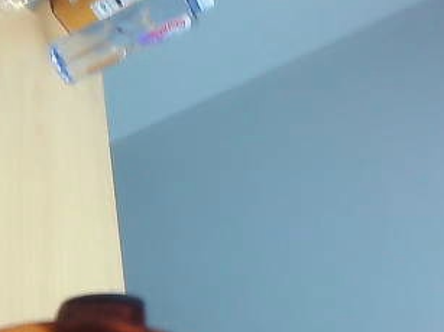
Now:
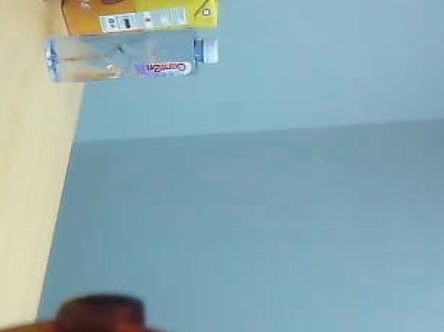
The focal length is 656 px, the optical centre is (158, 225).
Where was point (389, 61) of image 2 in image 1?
out of view
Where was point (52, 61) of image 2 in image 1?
[61, 65]
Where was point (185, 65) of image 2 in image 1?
[184, 21]
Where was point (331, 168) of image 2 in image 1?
[386, 65]
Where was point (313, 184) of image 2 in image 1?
[372, 88]
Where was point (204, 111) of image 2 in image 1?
[239, 58]
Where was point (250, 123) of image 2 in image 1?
[289, 51]
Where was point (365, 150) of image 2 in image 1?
[415, 34]
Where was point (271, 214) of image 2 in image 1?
[339, 133]
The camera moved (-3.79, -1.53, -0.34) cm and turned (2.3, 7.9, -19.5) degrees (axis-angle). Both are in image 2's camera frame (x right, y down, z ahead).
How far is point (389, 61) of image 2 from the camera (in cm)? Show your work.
In image 1: out of view, so can't triangulate
Estimated depth ≈ 239.5 cm
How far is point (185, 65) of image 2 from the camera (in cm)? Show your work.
In image 1: (184, 21)
Lens distortion: small
With the camera's turn undone = (184, 21) rotated by (-2.3, -7.9, 19.5) degrees = (157, 55)
Shift in x = 157 - 185 = -28 px
Pixels from centre = 157 - 158 = -1 px
Depth = (focal length × move right - pixels from centre × move ahead) / shift = (656 × (-3.79) - (-1) × (-0.34)) / (-28) = (-2486.24 - 0.34) / (-28) = -2486.58 / (-28) = 88.8 cm
